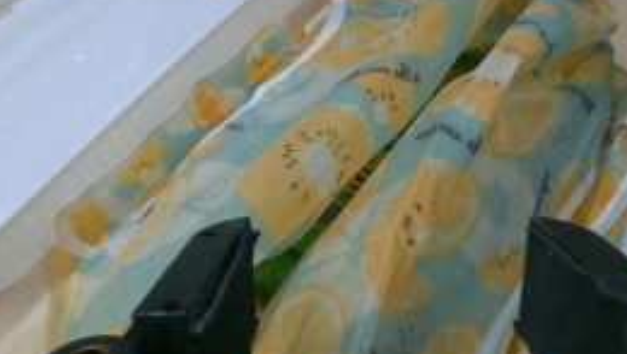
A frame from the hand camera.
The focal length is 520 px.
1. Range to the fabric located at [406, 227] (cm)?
It's 16.5 cm away.
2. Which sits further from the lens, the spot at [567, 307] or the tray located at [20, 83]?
The tray located at [20, 83] is further.
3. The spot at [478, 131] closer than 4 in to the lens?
nope
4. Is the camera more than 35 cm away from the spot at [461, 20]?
nope
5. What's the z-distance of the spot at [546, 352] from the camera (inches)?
It's about 3.2 in away.
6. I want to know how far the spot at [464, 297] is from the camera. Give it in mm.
185 mm or so.
